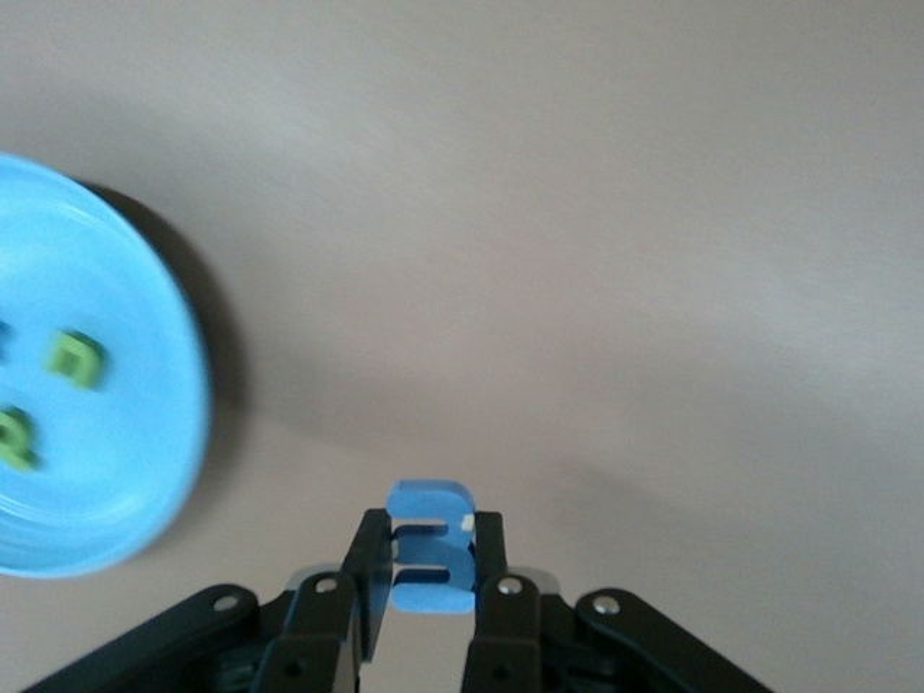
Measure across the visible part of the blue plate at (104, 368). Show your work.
True size ≈ 16.7 cm
Opposite edges: (104, 204), (104, 566)
Size in pixels = 566 - 204 = 362 px
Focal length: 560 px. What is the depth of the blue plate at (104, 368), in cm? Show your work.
Distance from the camera = focal length · true size / size in pixels = 560 · 16.7 / 362 = 25.8 cm
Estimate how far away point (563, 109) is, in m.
0.232
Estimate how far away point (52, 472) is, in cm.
28.4
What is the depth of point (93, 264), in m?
0.263
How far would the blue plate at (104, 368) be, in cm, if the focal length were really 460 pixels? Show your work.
Distance from the camera = focal length · true size / size in pixels = 460 · 16.7 / 362 = 21.2 cm
